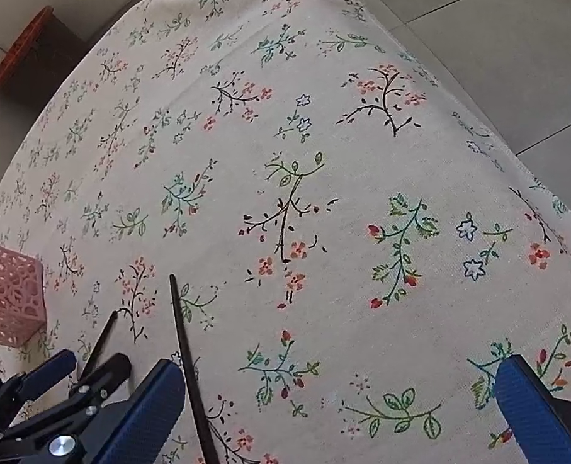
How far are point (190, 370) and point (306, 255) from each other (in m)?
0.09

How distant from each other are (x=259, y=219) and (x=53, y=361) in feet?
0.63

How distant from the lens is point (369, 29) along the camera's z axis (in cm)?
25.4

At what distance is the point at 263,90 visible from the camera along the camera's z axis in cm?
24.8

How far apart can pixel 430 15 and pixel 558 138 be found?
299mm

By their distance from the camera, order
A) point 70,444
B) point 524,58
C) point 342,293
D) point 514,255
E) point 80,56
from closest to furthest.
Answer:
point 70,444 → point 514,255 → point 342,293 → point 524,58 → point 80,56

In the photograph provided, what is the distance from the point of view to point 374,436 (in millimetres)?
149

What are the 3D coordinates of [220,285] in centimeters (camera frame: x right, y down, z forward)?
(-3.7, 2.9, 21.4)

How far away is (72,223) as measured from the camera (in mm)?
323

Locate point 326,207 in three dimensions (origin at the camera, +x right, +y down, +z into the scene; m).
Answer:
(0.021, -0.013, 0.197)

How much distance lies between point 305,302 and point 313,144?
0.288 ft

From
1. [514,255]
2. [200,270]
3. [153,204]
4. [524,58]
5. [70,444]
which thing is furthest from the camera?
[524,58]

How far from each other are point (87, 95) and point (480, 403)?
18.00 inches

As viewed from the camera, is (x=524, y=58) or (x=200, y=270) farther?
(x=524, y=58)

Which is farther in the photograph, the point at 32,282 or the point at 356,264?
the point at 32,282

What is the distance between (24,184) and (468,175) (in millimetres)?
494

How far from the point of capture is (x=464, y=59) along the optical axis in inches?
18.82

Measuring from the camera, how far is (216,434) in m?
0.19

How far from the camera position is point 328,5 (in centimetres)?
26.3

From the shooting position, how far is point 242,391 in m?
0.19

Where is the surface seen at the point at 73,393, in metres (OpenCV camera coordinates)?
(-0.125, 0.088, 0.184)

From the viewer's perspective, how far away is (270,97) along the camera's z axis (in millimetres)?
243

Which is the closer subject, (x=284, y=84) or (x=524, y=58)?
(x=284, y=84)
